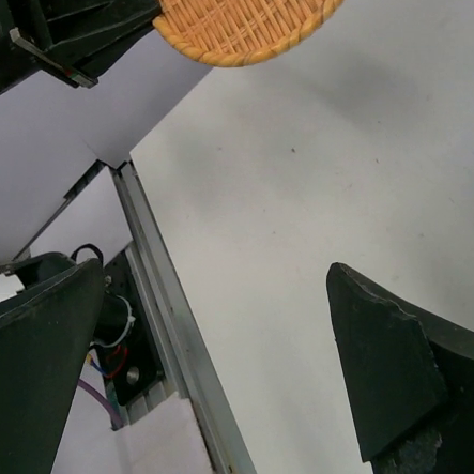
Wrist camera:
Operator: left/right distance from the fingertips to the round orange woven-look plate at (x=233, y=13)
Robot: right by 0.6 cm
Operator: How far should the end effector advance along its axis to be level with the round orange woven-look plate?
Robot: approximately 19.5 cm
